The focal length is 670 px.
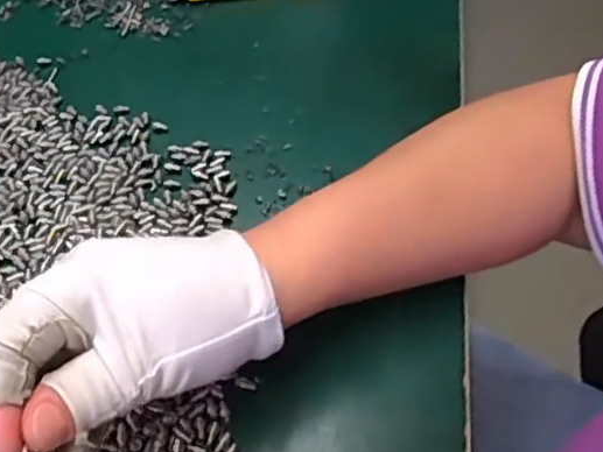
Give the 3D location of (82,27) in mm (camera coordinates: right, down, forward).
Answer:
(-163, -149, 476)

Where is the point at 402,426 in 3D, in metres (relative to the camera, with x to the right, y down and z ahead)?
(0.041, 0.086, 0.311)

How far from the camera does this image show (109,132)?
40.6cm

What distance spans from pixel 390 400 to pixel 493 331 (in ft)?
0.93

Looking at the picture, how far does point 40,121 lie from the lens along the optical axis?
0.41m

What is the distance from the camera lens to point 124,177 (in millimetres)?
385

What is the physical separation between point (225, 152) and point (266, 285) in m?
0.16

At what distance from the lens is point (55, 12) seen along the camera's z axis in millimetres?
488

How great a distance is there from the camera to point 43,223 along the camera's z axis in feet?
1.18

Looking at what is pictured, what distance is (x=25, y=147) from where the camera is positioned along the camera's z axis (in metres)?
0.40

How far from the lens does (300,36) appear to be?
482mm

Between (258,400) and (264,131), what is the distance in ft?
0.57

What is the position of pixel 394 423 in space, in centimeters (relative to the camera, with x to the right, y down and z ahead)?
(3.8, 8.5, 31.2)

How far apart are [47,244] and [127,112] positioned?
112mm

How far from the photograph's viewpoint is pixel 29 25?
0.48 metres

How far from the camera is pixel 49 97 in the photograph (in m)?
0.42
